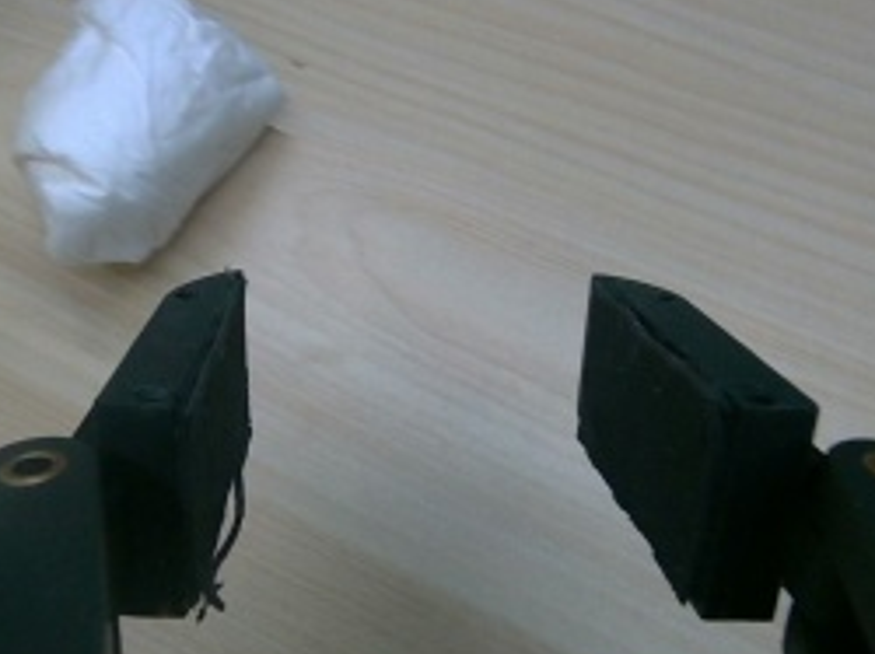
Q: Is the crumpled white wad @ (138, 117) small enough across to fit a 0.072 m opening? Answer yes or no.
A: Yes.
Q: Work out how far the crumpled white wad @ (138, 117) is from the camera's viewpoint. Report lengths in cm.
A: The distance between the lens and the crumpled white wad @ (138, 117) is 15.2 cm.
